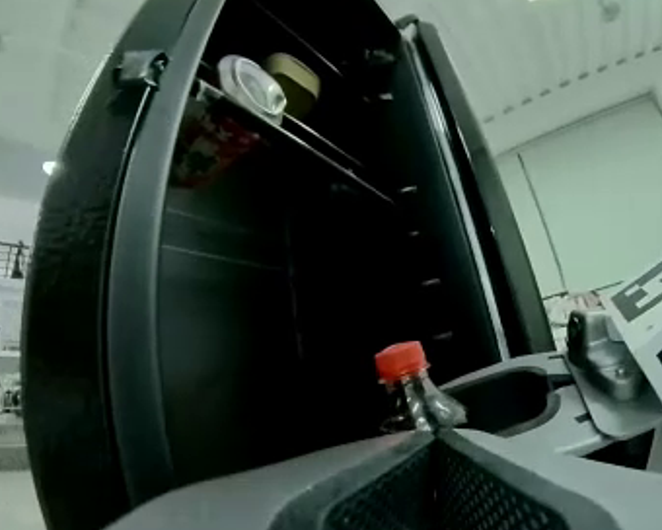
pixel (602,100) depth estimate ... 2.11 metres
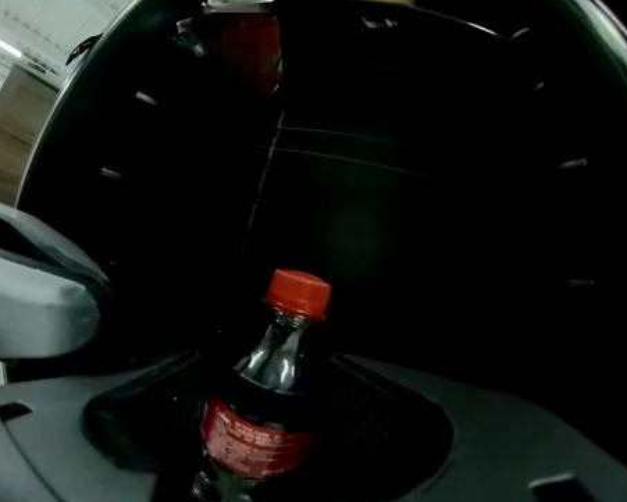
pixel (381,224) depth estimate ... 0.34 metres
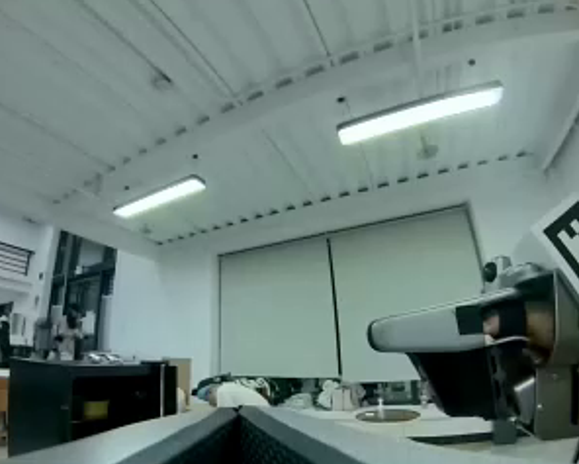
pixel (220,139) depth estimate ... 2.32 metres
